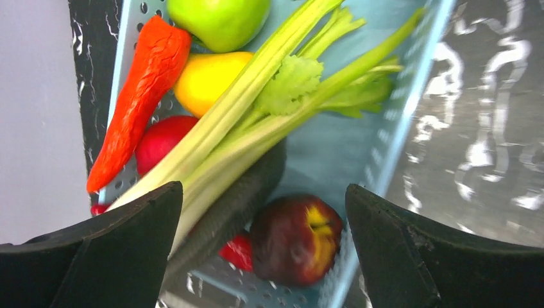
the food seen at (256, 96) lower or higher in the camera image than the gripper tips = Higher
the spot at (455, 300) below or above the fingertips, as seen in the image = Below
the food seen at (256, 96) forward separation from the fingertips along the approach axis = 0.070 m
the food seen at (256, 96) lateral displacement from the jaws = Left: 0.005 m
